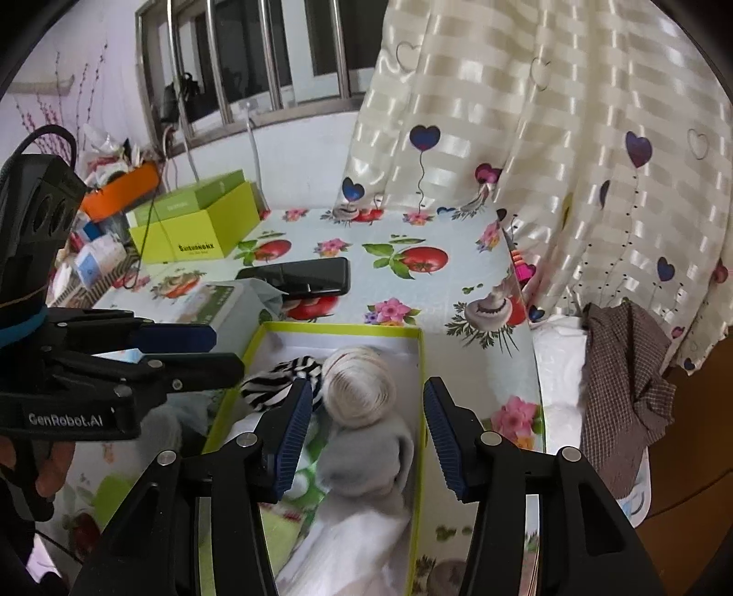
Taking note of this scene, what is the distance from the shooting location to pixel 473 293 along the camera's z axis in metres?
0.31

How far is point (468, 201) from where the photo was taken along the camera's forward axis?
0.44 metres

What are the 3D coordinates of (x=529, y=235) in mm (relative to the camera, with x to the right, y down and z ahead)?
(298, -139, 439)

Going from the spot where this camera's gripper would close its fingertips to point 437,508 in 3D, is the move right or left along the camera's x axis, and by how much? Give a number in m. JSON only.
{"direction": "right", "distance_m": 0.049}

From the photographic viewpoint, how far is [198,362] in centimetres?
11.4

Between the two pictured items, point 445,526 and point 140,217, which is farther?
point 140,217

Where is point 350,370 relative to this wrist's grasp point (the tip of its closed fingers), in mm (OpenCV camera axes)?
(-10, -1, 38)

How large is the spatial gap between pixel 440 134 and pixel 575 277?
37.5cm

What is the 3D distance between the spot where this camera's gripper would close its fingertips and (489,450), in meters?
0.07

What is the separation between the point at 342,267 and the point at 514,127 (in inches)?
12.71

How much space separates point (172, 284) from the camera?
405 millimetres

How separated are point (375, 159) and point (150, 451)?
0.48m

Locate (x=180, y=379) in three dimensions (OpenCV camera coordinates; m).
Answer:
(-0.082, 0.030, 0.104)

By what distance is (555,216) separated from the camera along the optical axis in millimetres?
384

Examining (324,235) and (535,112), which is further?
(324,235)

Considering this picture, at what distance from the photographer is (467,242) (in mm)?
378

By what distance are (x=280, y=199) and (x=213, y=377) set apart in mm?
521

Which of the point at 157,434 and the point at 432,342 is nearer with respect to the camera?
the point at 157,434

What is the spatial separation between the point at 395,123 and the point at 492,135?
0.15m

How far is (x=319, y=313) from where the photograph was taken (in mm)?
319

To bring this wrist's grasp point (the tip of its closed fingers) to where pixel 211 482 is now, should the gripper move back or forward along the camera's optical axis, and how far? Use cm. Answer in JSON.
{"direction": "back", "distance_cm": 7.3}

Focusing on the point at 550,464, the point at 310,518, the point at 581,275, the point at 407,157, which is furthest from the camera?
the point at 581,275

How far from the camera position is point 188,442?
0.17 meters

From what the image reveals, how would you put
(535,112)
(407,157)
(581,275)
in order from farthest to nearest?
(581,275)
(407,157)
(535,112)

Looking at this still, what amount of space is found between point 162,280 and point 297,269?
0.951 ft

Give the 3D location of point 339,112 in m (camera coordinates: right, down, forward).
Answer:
(-0.046, -0.347, 0.402)

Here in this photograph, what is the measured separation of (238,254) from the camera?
45.0 centimetres
